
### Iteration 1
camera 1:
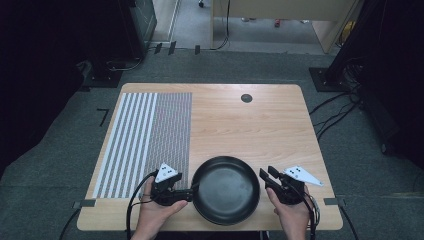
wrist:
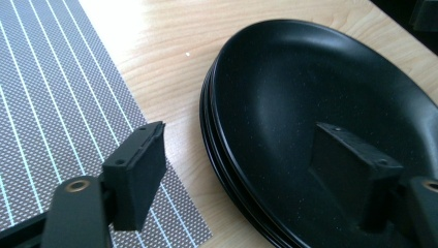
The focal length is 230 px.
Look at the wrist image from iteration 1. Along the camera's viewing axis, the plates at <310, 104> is 197mm out.

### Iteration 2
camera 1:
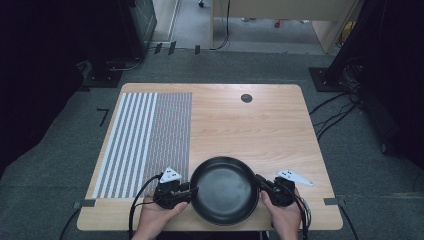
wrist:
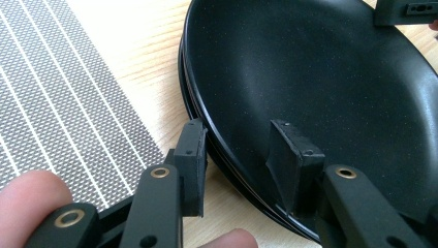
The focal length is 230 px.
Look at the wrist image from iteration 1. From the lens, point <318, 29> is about 219mm away.
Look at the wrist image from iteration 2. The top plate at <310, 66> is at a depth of 186mm.
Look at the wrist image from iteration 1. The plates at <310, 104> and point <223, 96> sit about 90mm from each other.
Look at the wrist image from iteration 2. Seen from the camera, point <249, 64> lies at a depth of 158mm.
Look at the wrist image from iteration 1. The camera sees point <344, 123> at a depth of 201mm.
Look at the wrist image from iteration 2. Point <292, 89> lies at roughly 169mm from the camera.
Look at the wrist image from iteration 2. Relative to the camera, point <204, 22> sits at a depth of 132mm.
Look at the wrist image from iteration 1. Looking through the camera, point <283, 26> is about 208mm away.
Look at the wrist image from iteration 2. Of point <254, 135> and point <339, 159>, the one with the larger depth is point <339, 159>.
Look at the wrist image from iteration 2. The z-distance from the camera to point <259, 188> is 94mm.
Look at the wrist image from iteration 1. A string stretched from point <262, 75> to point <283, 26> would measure 60mm.
